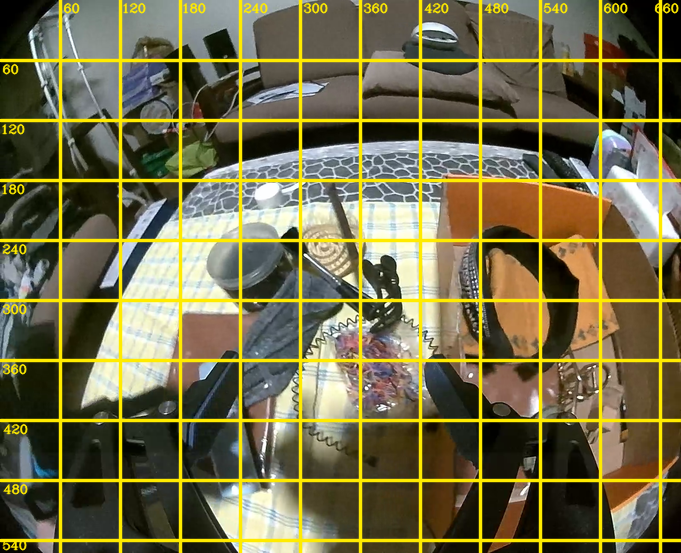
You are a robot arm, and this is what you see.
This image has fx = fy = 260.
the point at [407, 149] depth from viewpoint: 43 cm
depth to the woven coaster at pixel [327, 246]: 30 cm
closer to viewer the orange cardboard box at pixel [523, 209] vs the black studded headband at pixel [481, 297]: the black studded headband
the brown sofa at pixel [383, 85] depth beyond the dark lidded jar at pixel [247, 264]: 43 cm
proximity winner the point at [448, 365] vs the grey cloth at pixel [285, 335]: the point at [448, 365]
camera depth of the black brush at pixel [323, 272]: 25 cm
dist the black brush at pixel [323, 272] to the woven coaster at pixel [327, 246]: 6 cm
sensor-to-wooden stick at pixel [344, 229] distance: 26 cm
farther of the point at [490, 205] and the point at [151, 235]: the point at [151, 235]
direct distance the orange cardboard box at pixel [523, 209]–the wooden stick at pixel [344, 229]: 20 cm
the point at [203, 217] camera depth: 41 cm
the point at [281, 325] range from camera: 25 cm
